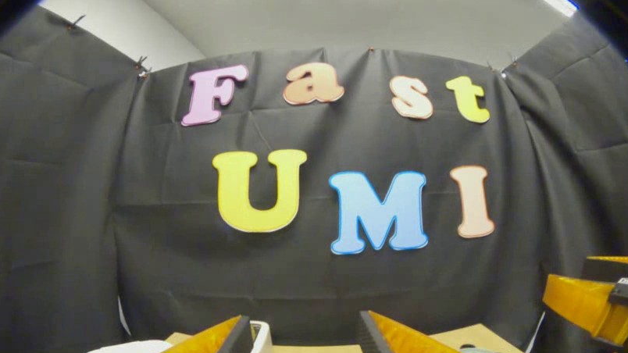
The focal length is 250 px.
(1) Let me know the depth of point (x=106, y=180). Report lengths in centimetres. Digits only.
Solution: 82.1
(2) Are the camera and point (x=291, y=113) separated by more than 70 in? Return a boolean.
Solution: False
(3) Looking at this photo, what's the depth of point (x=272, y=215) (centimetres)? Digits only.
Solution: 86.5
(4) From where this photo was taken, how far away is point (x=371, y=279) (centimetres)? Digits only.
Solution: 79.9
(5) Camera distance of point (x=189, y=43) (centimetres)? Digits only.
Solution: 190.6
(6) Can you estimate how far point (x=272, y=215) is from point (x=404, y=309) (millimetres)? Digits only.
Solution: 632
